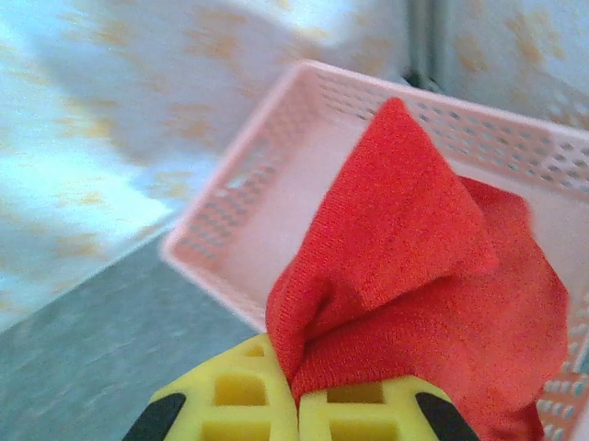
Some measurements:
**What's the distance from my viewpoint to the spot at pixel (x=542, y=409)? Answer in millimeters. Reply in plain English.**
The depth of the spot at pixel (x=542, y=409) is 231mm.

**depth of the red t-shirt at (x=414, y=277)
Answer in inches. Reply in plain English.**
The camera is separated from the red t-shirt at (x=414, y=277) by 3.2in.

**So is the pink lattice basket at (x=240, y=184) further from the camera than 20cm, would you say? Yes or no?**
Yes.

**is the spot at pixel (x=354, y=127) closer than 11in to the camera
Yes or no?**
No.

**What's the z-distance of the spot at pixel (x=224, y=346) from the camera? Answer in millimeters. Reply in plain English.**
The spot at pixel (x=224, y=346) has a depth from the camera of 370mm.

